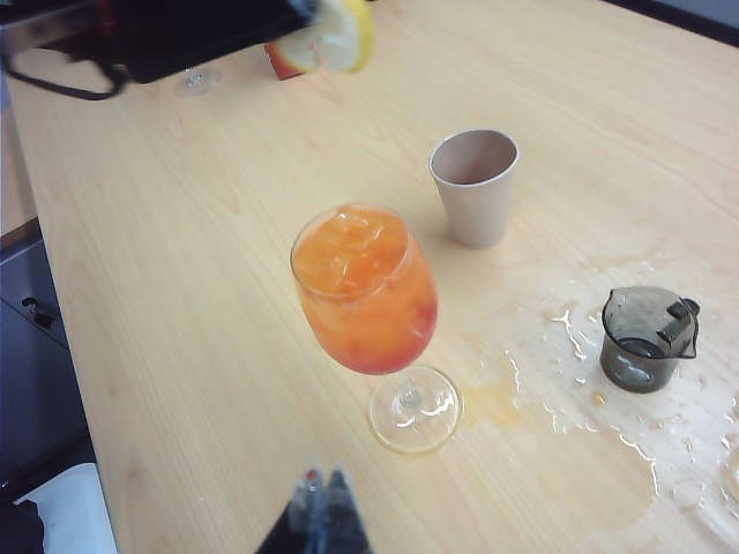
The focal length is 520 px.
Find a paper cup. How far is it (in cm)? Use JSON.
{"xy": [473, 186], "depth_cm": 43.2}
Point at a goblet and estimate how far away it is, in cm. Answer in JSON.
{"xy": [366, 290], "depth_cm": 25.4}
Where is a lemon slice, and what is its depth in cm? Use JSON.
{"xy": [336, 35], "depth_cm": 22.9}
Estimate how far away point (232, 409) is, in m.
0.461
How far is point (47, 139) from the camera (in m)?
0.842
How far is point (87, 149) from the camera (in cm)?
79.3
